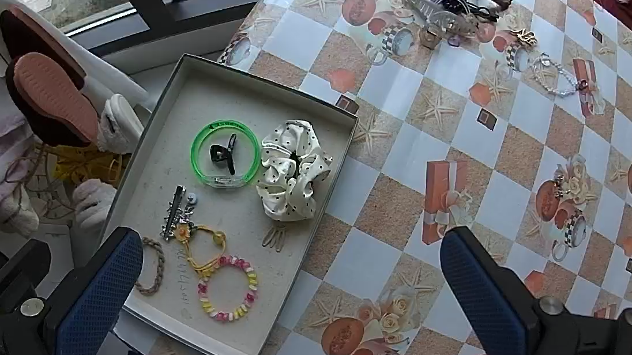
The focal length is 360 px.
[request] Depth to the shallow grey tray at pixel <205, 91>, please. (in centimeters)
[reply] 41 cm.
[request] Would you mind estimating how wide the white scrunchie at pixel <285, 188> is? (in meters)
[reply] 0.06 m.
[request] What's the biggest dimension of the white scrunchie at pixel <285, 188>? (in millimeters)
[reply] 105 mm.
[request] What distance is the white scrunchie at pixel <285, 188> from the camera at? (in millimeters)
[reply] 346 mm.
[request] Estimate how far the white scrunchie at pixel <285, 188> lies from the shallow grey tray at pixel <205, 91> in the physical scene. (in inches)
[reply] 6 in.
